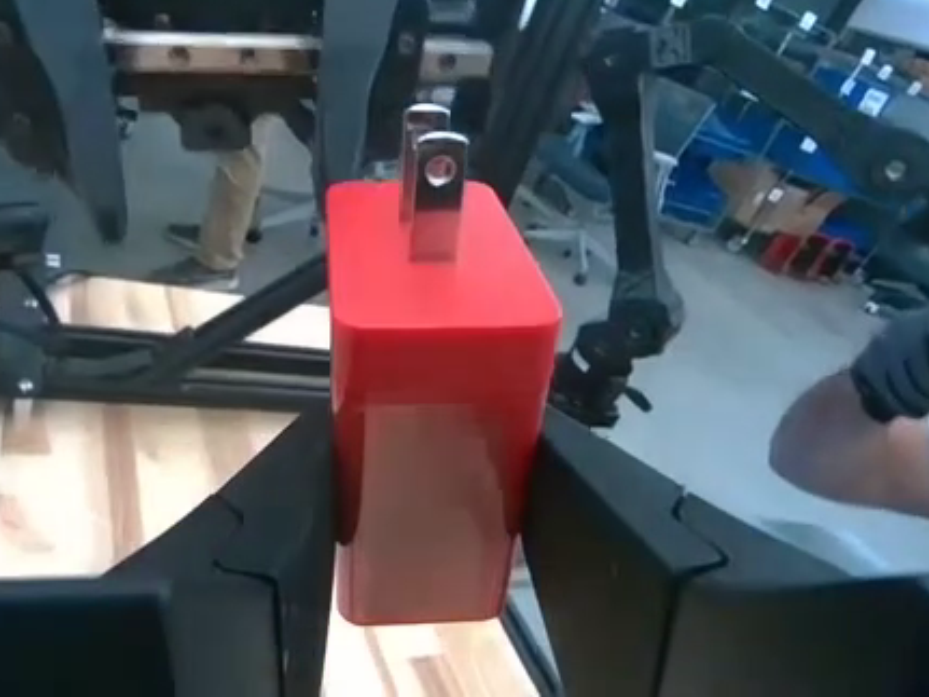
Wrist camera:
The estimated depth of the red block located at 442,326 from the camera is 3.2 in.
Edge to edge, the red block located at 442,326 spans 1.0 in.
